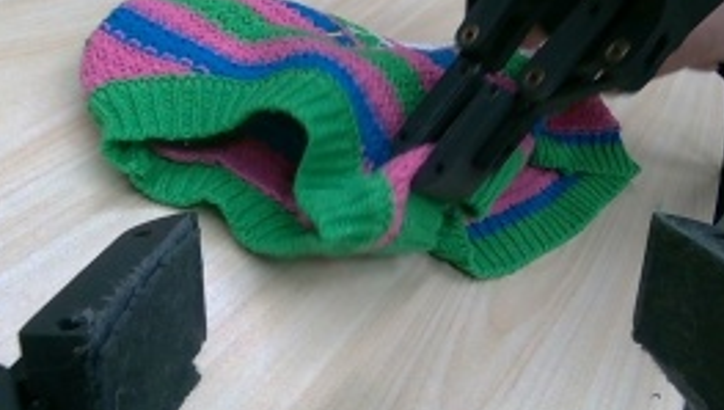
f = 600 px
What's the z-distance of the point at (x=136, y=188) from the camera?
7.5 inches.
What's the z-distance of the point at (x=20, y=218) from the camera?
6.7 inches.
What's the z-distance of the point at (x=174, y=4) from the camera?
8.4 inches.
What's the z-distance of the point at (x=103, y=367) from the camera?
2.7 inches.
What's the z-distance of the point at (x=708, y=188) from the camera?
12.4 inches.
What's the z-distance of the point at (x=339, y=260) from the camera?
7.8 inches.
